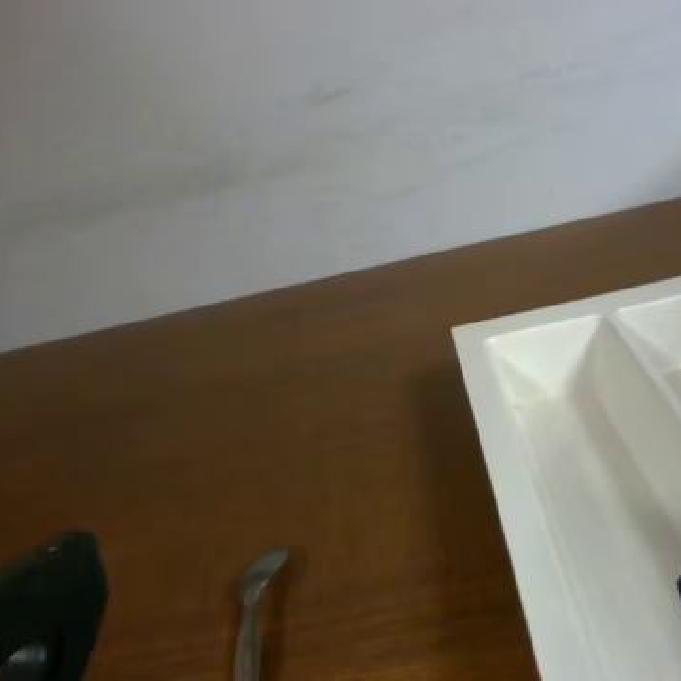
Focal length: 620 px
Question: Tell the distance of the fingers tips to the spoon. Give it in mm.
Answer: 247 millimeters

